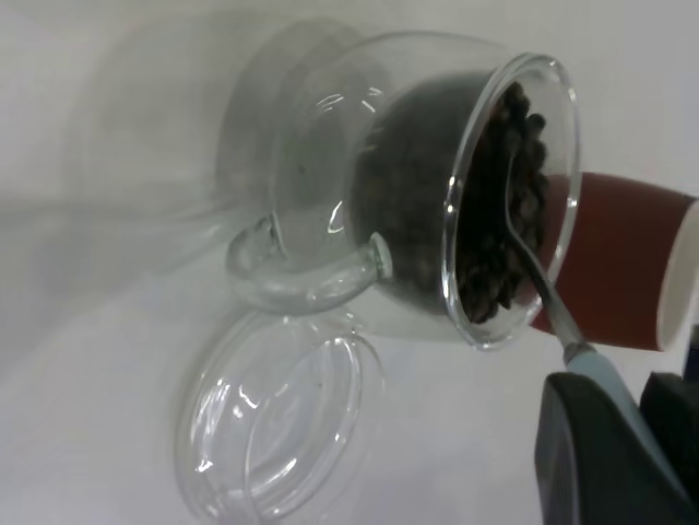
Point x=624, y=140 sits 50cm from the camera.
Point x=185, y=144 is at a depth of 20cm.
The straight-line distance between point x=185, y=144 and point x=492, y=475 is 33cm.
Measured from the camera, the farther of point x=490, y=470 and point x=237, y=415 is point x=490, y=470.
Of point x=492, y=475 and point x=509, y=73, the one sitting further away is point x=492, y=475.
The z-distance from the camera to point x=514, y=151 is 21cm.
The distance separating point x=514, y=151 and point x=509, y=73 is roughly 3cm.
